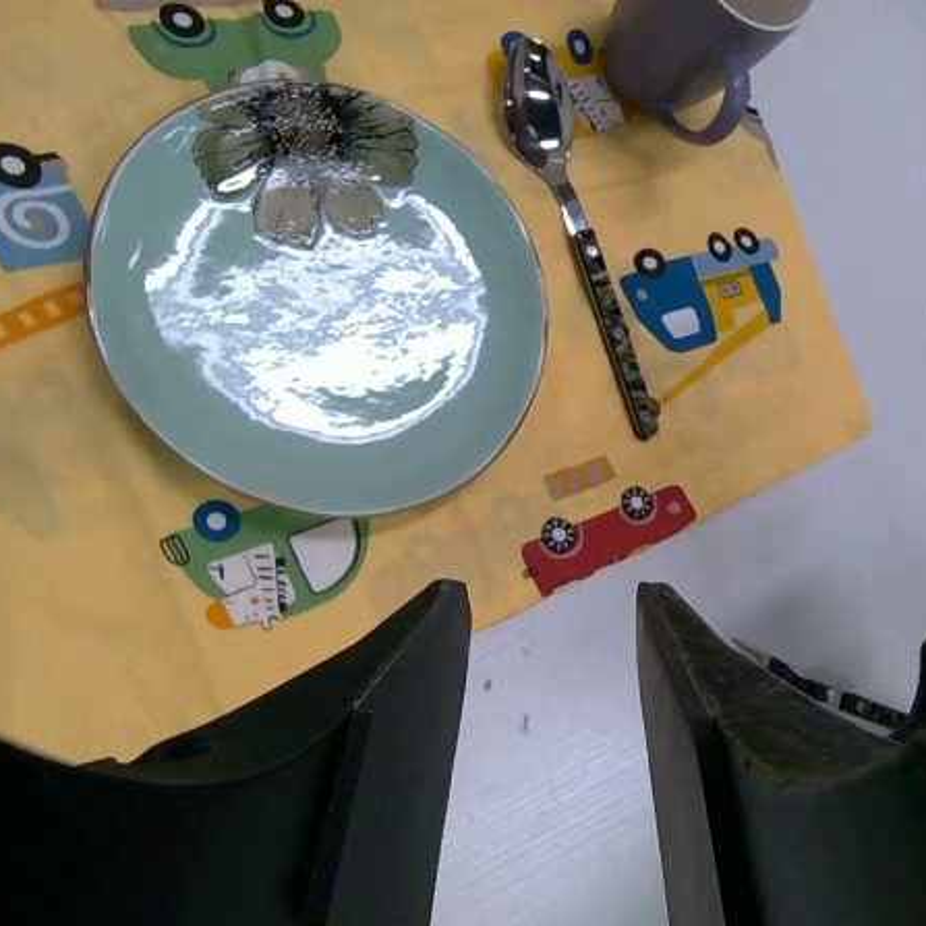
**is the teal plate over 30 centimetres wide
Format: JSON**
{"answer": false}

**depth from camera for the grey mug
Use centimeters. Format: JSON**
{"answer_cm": 40.1}

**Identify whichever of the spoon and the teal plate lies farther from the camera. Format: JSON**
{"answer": "spoon"}

